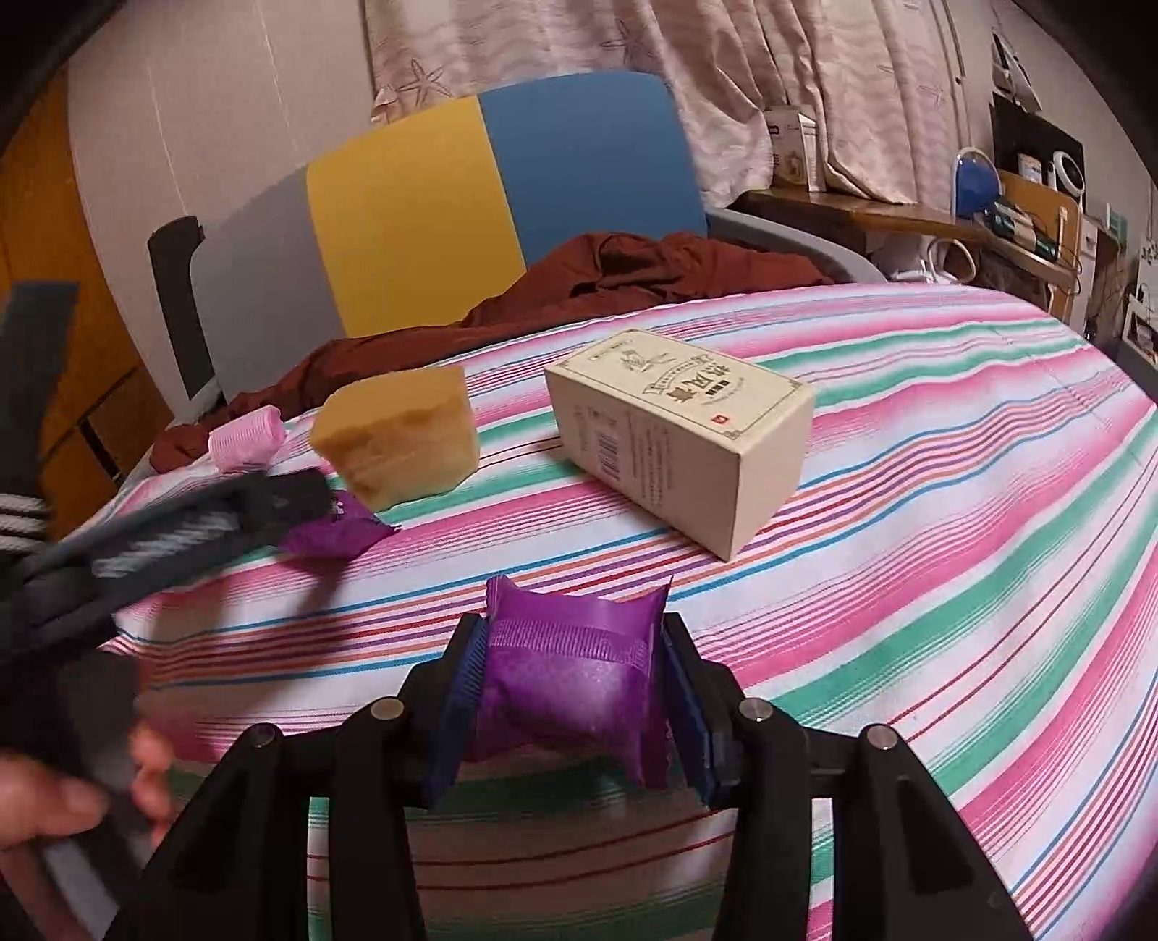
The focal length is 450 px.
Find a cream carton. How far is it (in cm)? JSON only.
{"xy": [693, 433], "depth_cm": 13.0}
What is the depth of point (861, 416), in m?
0.192
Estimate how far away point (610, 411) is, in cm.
16.3
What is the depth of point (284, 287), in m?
0.700
